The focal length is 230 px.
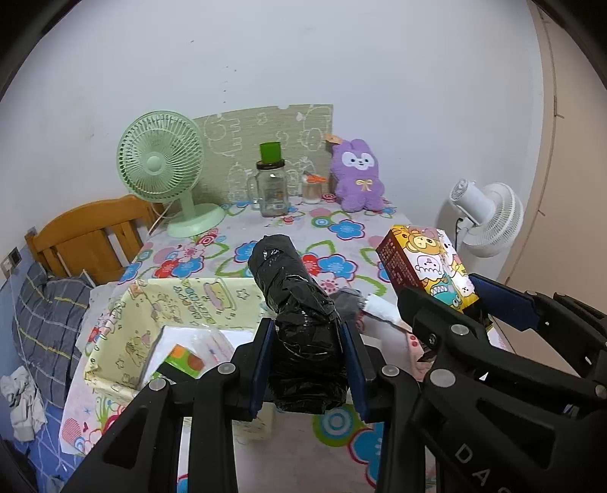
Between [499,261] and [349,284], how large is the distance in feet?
3.98

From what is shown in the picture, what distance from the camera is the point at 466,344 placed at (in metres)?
0.06

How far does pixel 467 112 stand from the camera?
0.55 metres

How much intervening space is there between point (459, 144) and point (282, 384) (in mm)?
928

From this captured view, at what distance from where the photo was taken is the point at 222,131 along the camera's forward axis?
554 mm

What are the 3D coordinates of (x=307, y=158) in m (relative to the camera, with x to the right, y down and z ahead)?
(0.005, -0.315, 0.641)

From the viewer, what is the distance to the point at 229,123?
0.54m

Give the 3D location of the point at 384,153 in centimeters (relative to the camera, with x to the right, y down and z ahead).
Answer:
(24.8, -35.3, 64.8)

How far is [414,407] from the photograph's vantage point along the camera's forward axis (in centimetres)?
5.1

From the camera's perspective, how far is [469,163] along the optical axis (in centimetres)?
67.7

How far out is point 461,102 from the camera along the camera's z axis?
1.731ft

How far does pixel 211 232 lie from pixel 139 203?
0.32 meters

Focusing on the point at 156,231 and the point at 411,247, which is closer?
the point at 411,247

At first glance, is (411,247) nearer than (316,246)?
Yes

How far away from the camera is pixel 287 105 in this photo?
0.54m

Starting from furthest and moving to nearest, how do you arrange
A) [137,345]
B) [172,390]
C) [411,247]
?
[137,345] > [411,247] > [172,390]

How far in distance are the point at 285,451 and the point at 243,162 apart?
679mm
